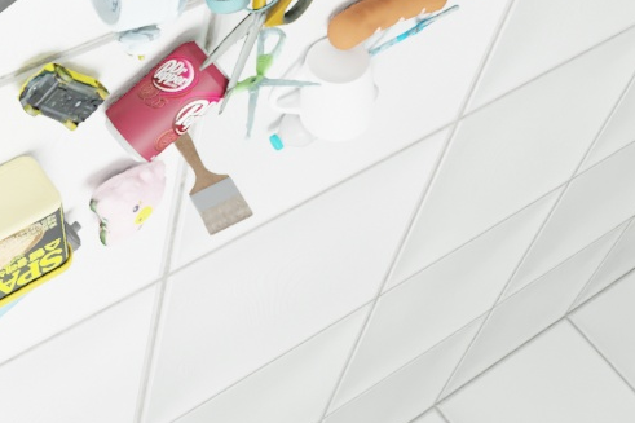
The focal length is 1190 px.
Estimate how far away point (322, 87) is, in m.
1.230
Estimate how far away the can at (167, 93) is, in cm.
109.2
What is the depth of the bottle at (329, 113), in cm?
133.7
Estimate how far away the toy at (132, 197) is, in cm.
119.8
